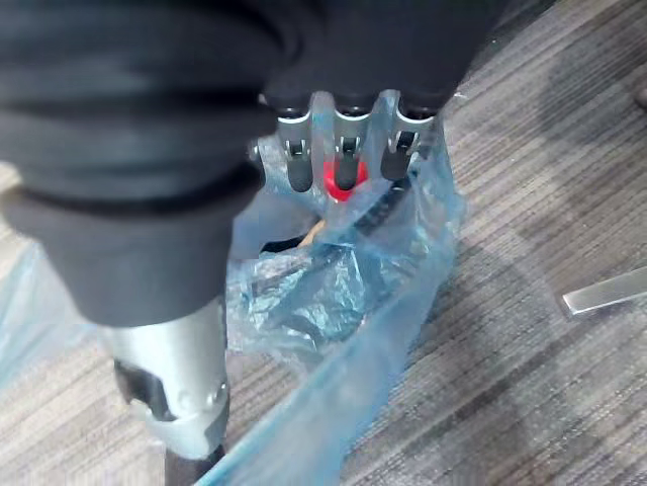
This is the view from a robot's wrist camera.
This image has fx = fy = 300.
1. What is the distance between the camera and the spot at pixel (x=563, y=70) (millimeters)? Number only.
442
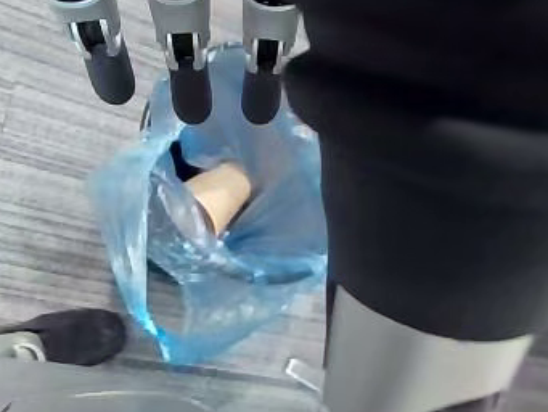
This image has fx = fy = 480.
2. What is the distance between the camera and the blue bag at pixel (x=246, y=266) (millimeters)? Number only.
411
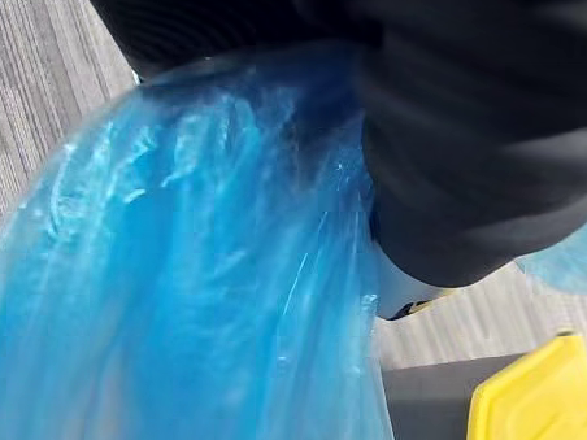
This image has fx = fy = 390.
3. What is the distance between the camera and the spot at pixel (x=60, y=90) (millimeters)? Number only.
712
